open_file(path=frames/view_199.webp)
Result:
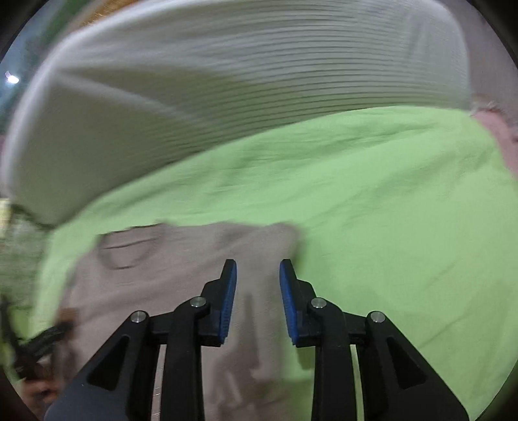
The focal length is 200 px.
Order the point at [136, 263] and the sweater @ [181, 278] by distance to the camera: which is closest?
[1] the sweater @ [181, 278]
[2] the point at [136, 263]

[1]

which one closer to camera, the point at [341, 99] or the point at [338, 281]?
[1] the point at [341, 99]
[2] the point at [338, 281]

[2]

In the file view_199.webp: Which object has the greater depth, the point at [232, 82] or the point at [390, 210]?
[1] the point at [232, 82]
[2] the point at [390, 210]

[1]

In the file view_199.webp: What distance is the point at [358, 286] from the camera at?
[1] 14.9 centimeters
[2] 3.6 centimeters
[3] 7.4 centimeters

[1]

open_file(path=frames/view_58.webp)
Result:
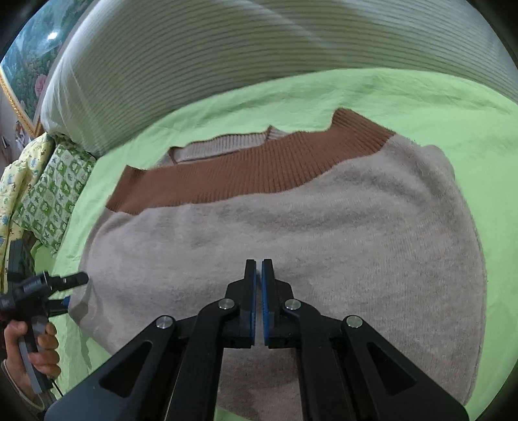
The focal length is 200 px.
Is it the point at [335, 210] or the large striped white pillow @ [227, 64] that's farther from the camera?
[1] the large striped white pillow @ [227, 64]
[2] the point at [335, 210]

[1]

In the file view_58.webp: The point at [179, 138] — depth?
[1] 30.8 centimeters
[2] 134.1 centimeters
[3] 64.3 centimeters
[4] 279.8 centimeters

[1]

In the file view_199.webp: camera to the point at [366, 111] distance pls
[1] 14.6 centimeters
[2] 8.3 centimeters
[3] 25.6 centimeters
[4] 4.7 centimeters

[3]

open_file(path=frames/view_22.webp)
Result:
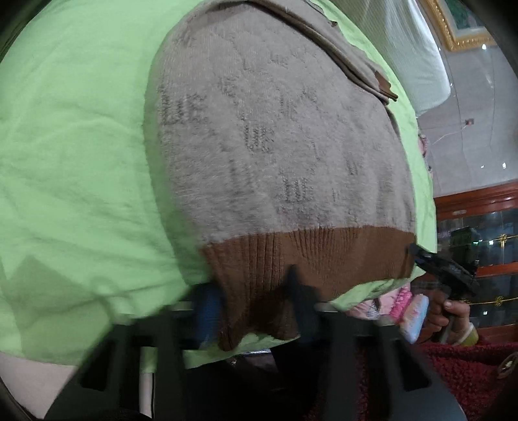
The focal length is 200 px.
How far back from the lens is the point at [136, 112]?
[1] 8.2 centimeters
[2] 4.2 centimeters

[1]

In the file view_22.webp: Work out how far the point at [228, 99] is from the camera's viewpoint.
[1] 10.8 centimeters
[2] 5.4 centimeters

[1]

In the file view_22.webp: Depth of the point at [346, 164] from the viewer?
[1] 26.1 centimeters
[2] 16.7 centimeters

[2]

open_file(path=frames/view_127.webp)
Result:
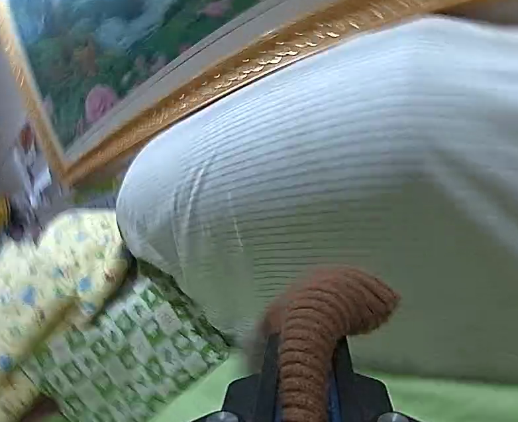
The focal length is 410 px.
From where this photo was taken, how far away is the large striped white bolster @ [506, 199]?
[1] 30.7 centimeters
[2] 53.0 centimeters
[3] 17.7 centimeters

[1]

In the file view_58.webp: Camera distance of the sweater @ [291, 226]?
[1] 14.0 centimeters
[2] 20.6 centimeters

[1]

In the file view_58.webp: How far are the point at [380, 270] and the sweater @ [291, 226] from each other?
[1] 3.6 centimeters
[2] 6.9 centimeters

[2]

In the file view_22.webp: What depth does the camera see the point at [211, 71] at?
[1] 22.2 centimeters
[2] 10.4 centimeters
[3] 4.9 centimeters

[2]

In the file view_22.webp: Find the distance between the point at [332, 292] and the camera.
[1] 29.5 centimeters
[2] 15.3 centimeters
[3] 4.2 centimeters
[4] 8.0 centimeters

[2]

